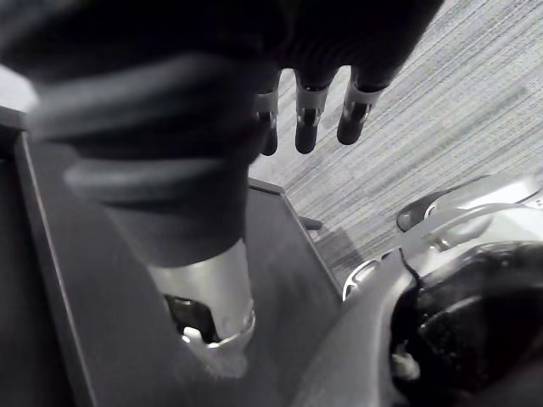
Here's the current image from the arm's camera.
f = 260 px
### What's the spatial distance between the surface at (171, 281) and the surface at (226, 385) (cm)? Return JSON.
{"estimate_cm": 12.8}

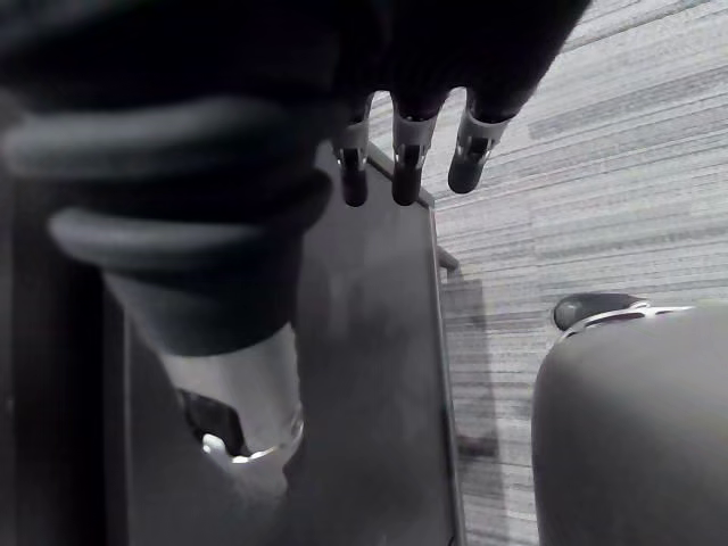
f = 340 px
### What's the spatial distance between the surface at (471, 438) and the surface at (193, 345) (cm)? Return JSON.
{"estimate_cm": 67.9}

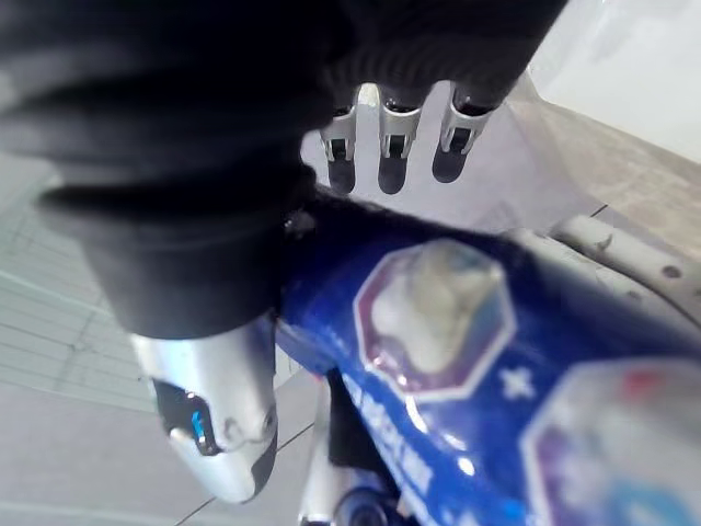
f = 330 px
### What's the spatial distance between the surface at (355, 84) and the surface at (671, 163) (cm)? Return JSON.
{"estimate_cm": 30.3}

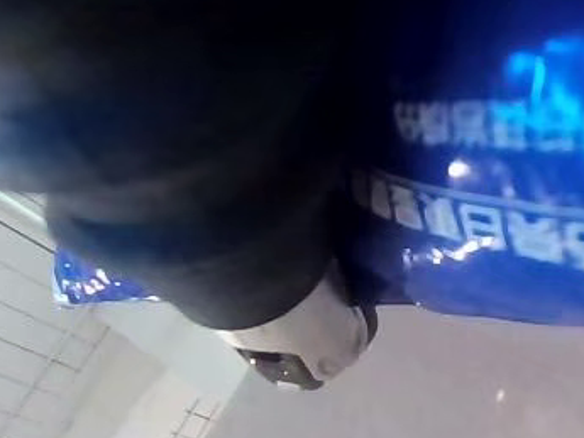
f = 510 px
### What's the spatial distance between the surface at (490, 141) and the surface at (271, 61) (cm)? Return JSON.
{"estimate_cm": 3.5}

